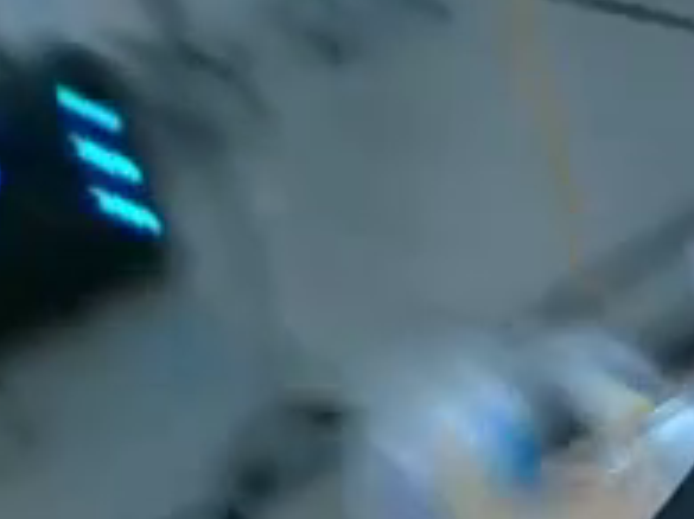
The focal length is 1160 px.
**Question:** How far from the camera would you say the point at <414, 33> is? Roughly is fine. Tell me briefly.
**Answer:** I'd estimate 3.6 metres.

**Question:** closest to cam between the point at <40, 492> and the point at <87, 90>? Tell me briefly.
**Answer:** It's the point at <40, 492>.

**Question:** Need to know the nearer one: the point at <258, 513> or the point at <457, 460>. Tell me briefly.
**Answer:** The nearer one is the point at <457, 460>.

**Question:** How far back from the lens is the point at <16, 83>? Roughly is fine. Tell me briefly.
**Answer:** It's about 2.4 metres away.

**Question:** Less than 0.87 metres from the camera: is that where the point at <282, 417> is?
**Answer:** no

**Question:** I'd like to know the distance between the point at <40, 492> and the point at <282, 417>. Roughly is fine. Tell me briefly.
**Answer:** approx 0.4 metres

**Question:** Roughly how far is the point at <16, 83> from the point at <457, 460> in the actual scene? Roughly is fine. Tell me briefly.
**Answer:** Around 2.3 metres.

